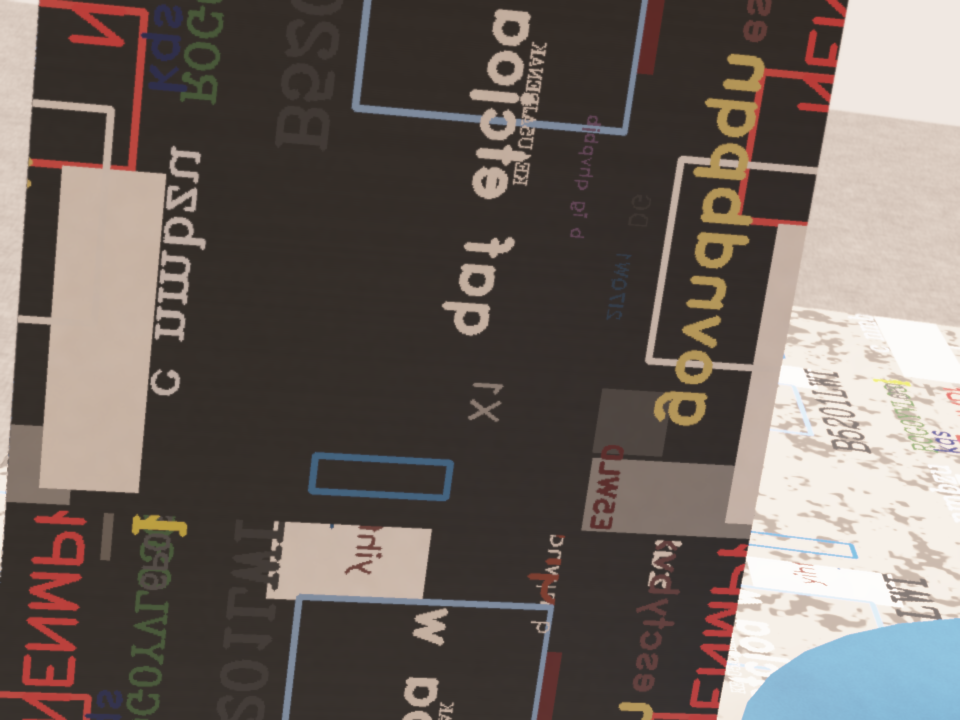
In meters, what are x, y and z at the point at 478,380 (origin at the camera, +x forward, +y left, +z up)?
(0.533, 0.000, -0.005)

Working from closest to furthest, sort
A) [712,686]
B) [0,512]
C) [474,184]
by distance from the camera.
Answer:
[474,184]
[712,686]
[0,512]

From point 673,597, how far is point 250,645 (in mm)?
107

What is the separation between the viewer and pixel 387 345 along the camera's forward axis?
1.726ft

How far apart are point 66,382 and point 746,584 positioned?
339 mm

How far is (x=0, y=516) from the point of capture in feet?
2.485

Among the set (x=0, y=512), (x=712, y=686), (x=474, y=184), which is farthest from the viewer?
(x=0, y=512)

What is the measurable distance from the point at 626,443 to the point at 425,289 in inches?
2.58

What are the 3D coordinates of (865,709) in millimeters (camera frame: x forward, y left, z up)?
(678, -118, -107)

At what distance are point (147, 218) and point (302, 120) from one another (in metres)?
0.042

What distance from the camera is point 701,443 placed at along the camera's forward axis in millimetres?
549

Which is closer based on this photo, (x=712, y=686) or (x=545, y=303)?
(x=545, y=303)

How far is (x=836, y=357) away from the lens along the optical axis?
105.6 cm

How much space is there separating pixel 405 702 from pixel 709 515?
90 mm

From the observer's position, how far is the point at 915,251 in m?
3.991

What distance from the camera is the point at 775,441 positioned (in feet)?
3.058

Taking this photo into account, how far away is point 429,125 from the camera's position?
51.0cm

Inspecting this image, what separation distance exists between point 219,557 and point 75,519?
0.118ft

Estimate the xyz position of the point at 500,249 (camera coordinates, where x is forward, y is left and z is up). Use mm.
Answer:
(523, -5, 26)

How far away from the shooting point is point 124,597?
53.6 centimetres

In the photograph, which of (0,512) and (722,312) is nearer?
(722,312)

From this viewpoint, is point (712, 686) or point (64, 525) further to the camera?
point (712, 686)

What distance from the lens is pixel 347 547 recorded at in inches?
21.34
